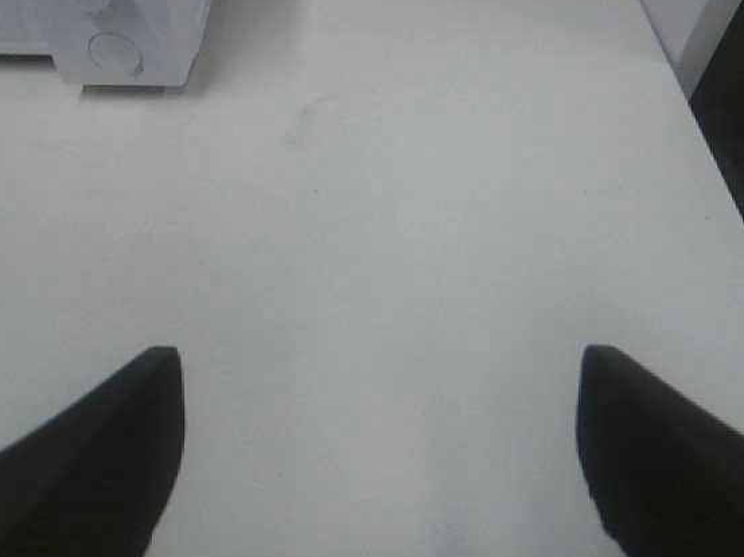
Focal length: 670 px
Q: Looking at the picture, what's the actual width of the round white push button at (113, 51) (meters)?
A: 0.037m
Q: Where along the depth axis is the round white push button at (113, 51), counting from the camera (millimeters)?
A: 486mm
